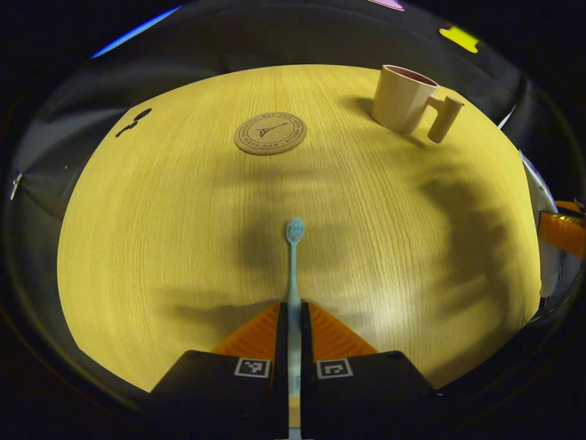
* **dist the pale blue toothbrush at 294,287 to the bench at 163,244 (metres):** 0.14
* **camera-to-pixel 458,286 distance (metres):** 0.13
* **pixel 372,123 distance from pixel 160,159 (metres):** 0.30
